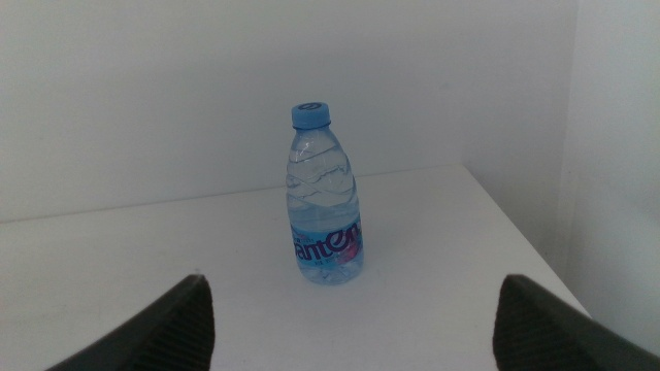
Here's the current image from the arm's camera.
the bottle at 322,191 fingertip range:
27.7 cm
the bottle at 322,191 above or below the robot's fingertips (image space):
Above
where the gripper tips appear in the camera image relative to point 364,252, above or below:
Below
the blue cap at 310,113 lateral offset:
Left: 2.3 cm
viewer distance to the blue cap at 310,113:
37.5 cm
